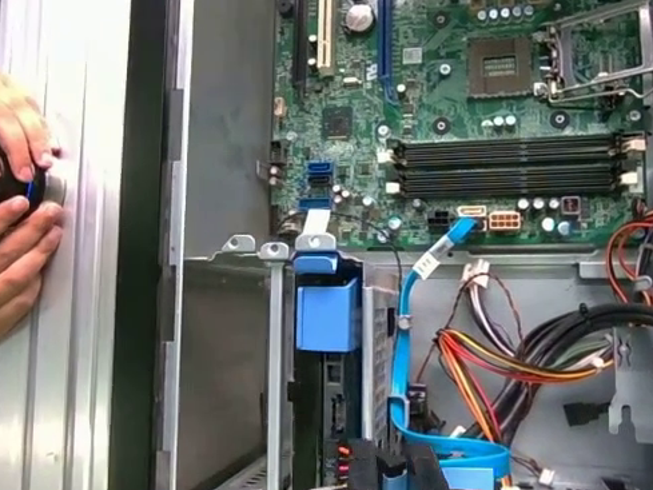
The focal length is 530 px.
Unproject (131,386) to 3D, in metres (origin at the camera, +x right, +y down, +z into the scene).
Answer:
(-0.079, 0.058, 0.217)

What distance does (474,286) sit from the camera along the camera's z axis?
329mm

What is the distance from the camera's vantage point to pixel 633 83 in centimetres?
31.7

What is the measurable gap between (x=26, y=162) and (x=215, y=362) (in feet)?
0.812

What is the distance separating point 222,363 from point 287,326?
99 mm

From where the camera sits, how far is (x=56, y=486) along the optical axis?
42.2 centimetres

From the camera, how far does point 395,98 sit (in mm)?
363

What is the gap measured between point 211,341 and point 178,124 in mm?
125

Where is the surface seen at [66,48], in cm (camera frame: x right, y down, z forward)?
(-22.2, -16.8, 46.5)

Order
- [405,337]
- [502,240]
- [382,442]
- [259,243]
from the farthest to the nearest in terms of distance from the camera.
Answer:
1. [259,243]
2. [502,240]
3. [405,337]
4. [382,442]

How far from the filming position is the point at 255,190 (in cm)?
36.1

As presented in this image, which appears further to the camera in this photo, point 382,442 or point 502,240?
point 502,240

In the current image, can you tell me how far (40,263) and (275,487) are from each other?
309mm

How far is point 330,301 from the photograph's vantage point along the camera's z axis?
215 mm

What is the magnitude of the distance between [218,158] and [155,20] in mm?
93

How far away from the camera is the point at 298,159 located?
37.7 cm

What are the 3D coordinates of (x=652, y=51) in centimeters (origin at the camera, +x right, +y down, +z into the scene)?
(19.0, -11.3, 29.8)

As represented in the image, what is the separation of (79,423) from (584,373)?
37.4cm

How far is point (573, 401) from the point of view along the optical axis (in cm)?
32.4

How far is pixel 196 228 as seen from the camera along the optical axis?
0.285 meters

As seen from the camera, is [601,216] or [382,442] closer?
[382,442]

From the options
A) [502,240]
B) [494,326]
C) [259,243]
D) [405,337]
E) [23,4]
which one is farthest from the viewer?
[23,4]
